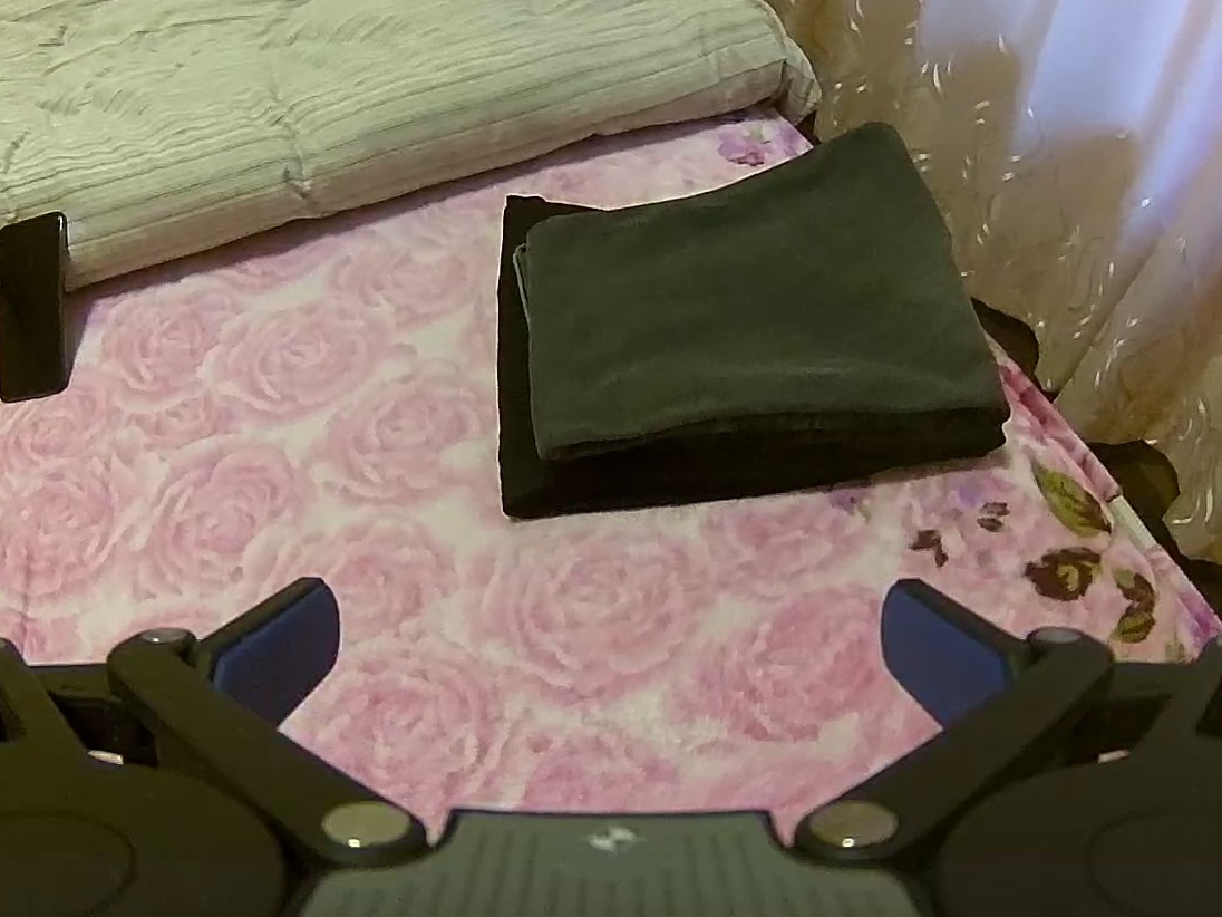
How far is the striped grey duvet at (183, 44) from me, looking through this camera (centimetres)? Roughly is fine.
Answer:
Close to 85 centimetres.
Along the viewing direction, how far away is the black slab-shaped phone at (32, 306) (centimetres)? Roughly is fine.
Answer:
Roughly 62 centimetres.
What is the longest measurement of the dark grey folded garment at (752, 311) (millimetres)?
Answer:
It comes to about 353 millimetres.
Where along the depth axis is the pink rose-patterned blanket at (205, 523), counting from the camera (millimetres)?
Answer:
Estimated at 556 millimetres.
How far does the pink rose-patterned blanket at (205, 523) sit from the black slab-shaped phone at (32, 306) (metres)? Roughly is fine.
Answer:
My estimate is 0.29 metres.
